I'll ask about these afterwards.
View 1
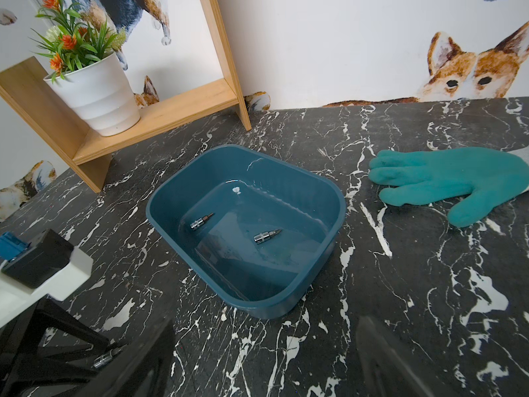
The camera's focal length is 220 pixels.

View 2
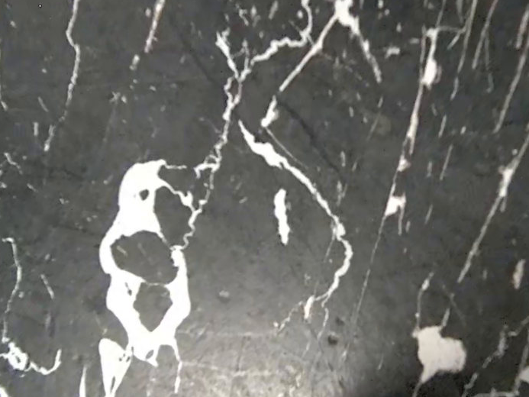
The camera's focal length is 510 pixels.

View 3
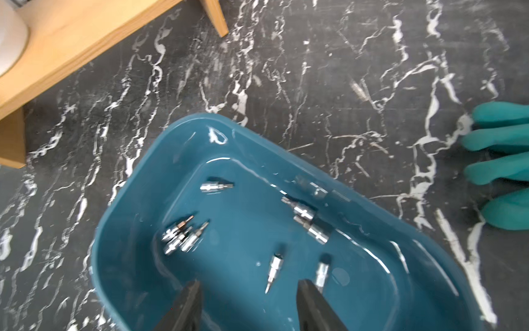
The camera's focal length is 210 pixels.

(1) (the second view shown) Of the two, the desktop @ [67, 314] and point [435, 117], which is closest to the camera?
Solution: Point [435, 117].
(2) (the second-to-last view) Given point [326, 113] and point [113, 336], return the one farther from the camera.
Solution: Point [113, 336].
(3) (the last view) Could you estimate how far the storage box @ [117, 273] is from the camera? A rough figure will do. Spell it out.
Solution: Sixteen centimetres.
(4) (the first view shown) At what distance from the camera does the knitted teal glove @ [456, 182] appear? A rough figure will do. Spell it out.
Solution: Twenty-seven centimetres.
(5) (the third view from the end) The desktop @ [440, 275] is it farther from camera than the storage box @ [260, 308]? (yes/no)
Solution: Yes.
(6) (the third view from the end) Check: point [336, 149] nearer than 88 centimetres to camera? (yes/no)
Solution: Yes.
